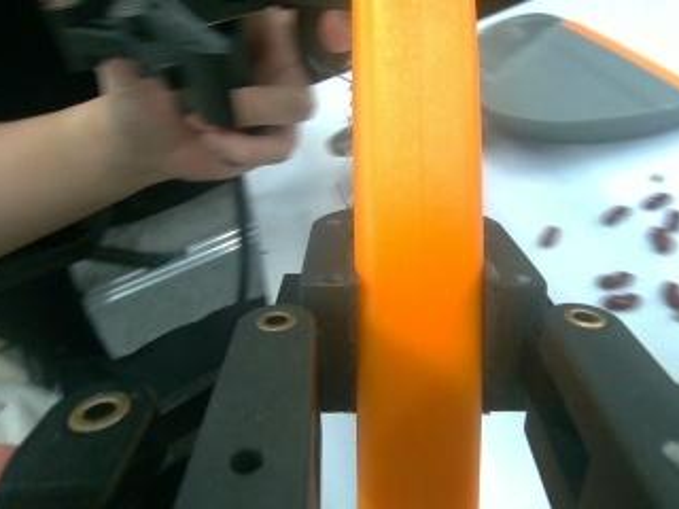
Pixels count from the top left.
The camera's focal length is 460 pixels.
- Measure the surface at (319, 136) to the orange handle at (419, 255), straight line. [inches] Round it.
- 13 inches.
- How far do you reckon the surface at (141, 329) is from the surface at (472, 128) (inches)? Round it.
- 53 inches.
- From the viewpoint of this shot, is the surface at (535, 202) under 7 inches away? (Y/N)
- N.
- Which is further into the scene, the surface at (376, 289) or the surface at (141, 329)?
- The surface at (141, 329).
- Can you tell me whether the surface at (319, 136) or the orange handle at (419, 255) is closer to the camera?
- The orange handle at (419, 255).
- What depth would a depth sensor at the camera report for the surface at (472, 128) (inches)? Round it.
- 3 inches.
